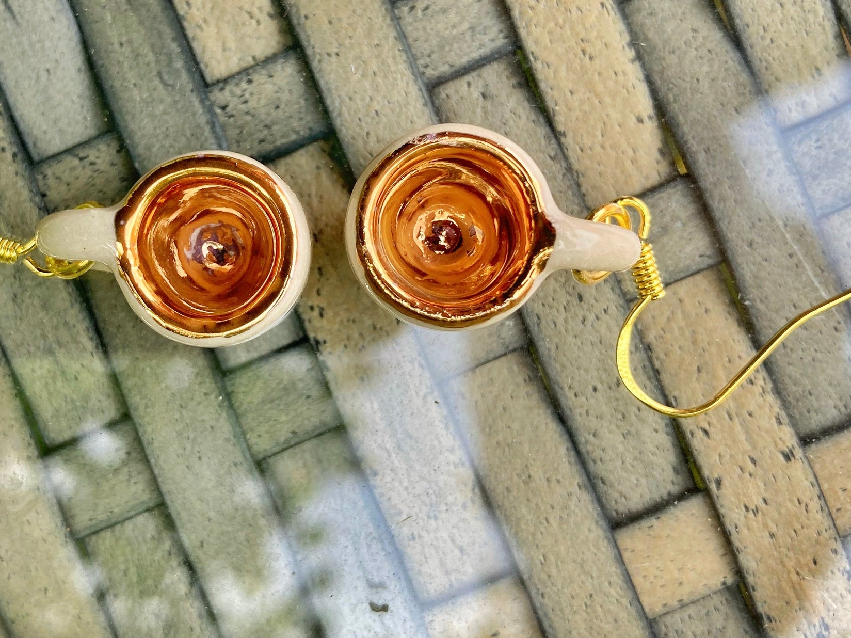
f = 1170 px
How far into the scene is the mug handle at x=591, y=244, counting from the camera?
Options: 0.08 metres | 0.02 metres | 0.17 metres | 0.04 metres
0.08 metres
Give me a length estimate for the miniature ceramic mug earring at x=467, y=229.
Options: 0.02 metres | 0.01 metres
0.02 metres
